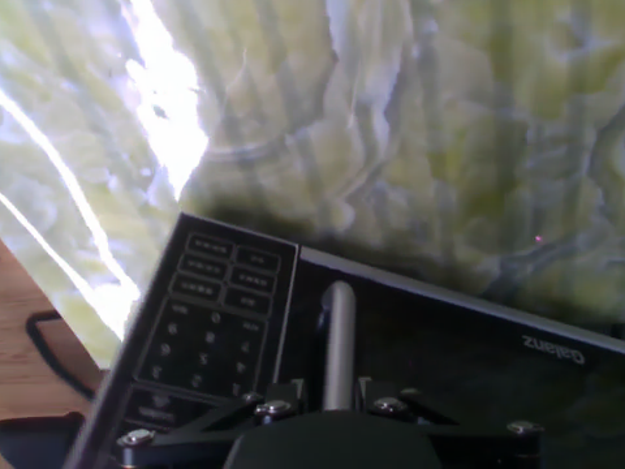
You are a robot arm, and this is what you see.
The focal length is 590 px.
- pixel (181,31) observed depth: 323 millimetres
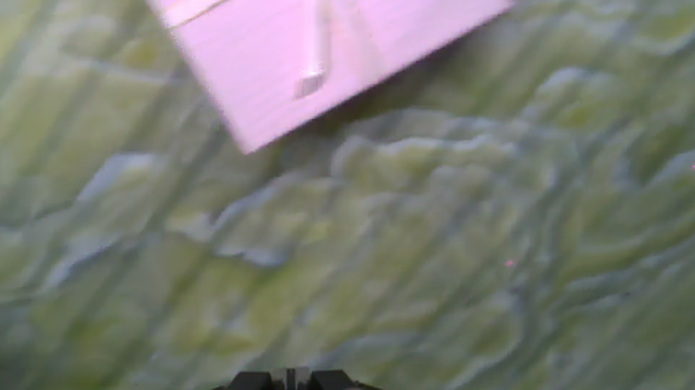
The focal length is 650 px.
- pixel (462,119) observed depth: 421 millimetres
